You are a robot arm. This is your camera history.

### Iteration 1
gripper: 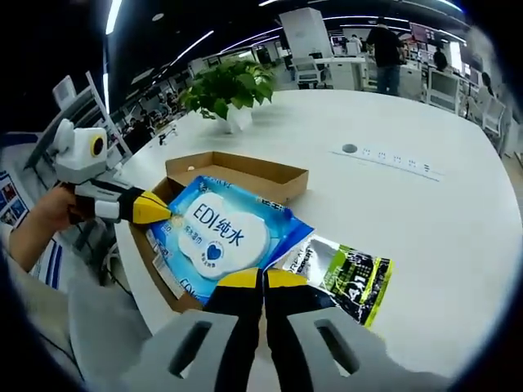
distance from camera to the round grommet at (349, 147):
39 centimetres
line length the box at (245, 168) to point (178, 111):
634 centimetres

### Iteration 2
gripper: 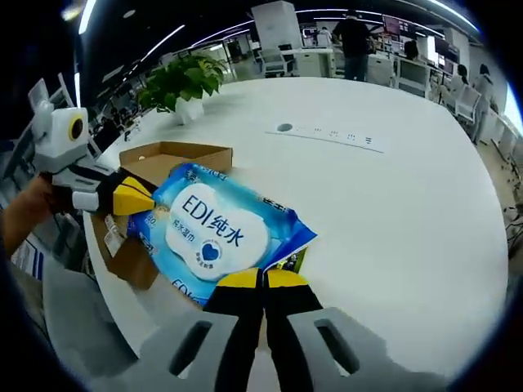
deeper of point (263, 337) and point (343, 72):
Point (343, 72)
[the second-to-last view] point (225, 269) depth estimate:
13 centimetres
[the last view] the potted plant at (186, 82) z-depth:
49 centimetres

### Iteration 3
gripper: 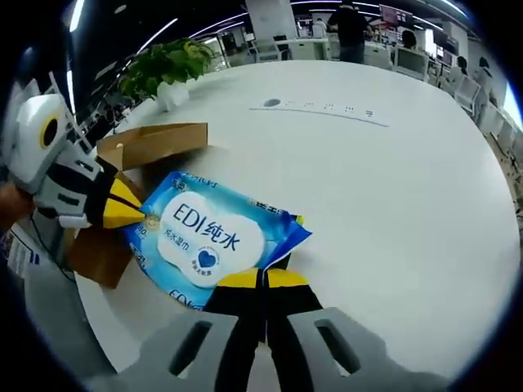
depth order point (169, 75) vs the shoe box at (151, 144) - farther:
Point (169, 75)
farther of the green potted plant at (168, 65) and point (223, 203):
The green potted plant at (168, 65)
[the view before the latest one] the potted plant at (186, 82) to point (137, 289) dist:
65 centimetres
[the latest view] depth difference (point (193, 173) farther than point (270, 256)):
13 centimetres
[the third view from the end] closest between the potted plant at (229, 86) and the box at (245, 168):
The box
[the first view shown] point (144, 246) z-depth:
27 centimetres
